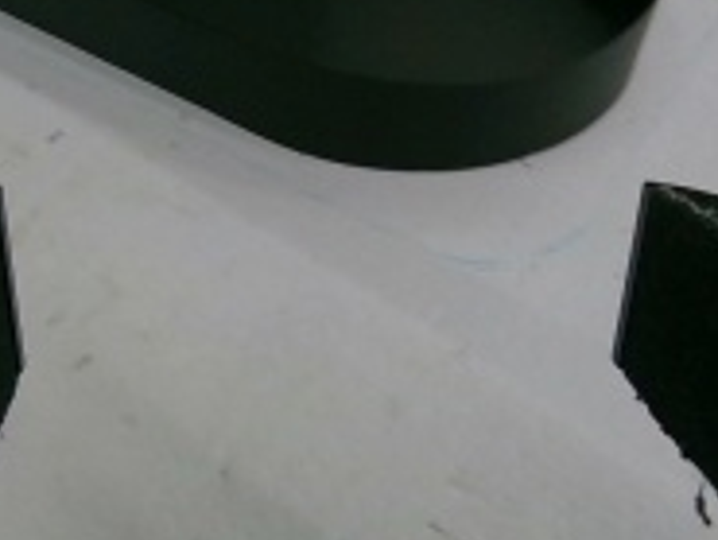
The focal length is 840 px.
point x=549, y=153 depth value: 9.5 inches
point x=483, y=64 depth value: 10.4 inches
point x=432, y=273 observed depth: 8.2 inches
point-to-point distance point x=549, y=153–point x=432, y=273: 2.3 inches
